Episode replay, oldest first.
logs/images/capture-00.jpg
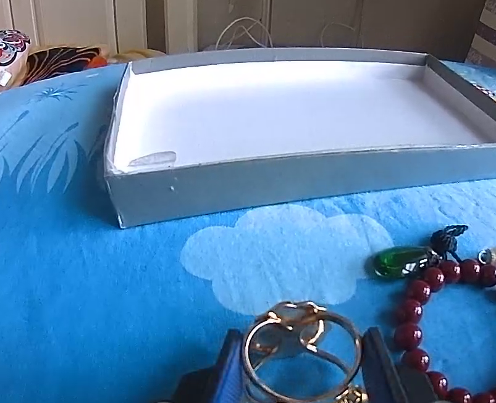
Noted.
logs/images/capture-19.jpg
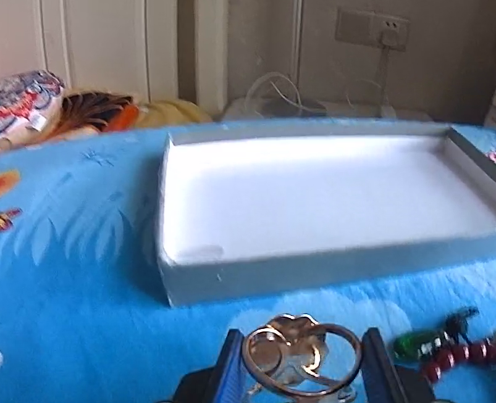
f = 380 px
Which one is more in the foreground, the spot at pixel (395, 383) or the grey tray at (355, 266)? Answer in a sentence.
The spot at pixel (395, 383) and the grey tray at (355, 266) differ in depth, and the closer of them is the spot at pixel (395, 383).
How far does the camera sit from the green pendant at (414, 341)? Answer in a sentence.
The z-distance from the camera to the green pendant at (414, 341) is 176 mm.
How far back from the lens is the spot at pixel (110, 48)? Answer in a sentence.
Along the camera's viewing axis, the spot at pixel (110, 48) is 884 mm out.
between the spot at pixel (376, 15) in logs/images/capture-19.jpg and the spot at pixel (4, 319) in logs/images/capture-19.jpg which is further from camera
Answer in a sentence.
Of the spot at pixel (376, 15) in logs/images/capture-19.jpg and the spot at pixel (4, 319) in logs/images/capture-19.jpg, the more remote from the camera is the spot at pixel (376, 15) in logs/images/capture-19.jpg.
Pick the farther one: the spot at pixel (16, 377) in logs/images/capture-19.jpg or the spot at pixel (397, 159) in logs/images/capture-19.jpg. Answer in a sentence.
Out of the spot at pixel (16, 377) in logs/images/capture-19.jpg and the spot at pixel (397, 159) in logs/images/capture-19.jpg, the one further from the camera is the spot at pixel (397, 159) in logs/images/capture-19.jpg.
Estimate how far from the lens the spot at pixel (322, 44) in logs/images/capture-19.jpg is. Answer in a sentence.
The camera sees the spot at pixel (322, 44) in logs/images/capture-19.jpg at a depth of 862 mm.
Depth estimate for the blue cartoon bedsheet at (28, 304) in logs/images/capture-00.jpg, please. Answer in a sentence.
The blue cartoon bedsheet at (28, 304) in logs/images/capture-00.jpg has a depth from the camera of 151 mm.
